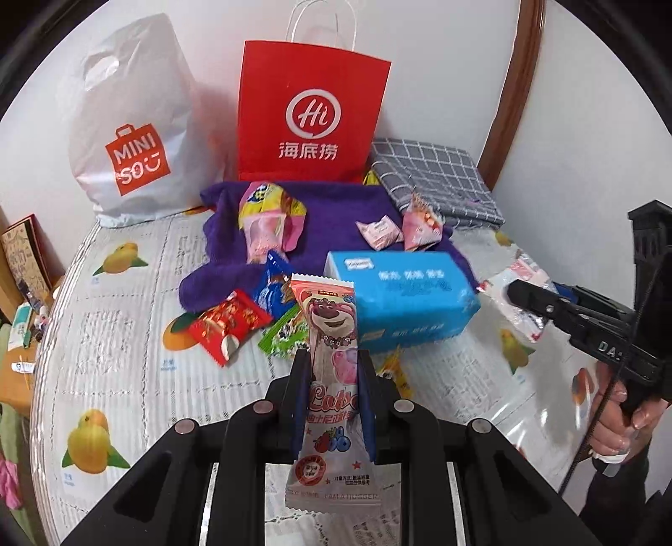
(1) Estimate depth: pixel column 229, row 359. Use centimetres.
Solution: 21.7
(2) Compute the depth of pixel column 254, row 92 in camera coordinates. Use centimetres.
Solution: 27.1
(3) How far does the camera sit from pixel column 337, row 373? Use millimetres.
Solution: 107
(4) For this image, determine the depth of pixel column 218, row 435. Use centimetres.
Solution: 6.8
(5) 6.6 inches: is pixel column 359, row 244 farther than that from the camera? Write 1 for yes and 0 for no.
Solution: 1
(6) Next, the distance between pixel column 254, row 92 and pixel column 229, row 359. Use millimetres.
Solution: 347
